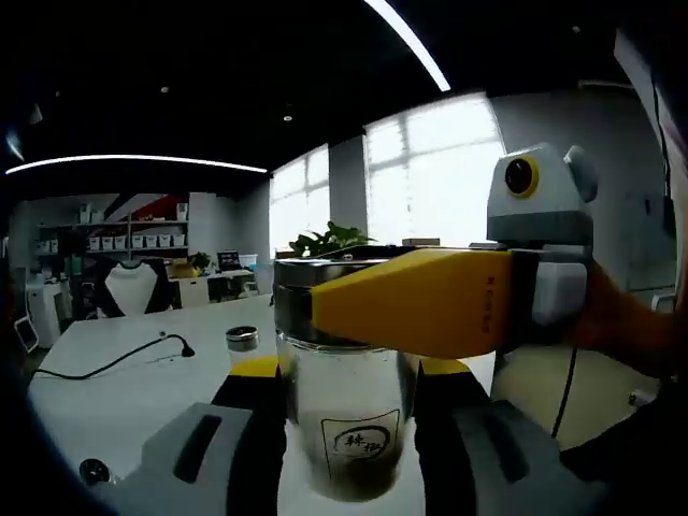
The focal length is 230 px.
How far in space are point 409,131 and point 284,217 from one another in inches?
101.25

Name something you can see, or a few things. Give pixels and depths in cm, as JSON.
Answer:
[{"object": "seasoning bottle", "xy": [342, 419], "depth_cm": 6.9}]

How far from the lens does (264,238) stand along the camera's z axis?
168.22 inches

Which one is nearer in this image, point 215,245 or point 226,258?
point 226,258

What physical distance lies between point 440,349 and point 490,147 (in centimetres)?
248.8

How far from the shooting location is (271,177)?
4162 mm

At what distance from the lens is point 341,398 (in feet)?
0.23

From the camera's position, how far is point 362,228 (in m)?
2.77

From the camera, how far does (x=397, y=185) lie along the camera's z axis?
2.52 meters

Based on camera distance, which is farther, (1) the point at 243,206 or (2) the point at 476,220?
(1) the point at 243,206

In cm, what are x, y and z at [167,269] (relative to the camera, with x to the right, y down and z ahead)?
(-234.7, 17.2, 218.1)

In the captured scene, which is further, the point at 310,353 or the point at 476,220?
the point at 476,220

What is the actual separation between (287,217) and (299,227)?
39.7 centimetres

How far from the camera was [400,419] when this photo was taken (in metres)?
0.07

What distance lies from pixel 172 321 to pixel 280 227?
3497 mm

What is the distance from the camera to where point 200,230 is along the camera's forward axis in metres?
4.14

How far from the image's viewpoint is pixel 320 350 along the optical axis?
0.234 feet

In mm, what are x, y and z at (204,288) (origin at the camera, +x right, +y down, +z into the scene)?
(-1793, 403, 2339)
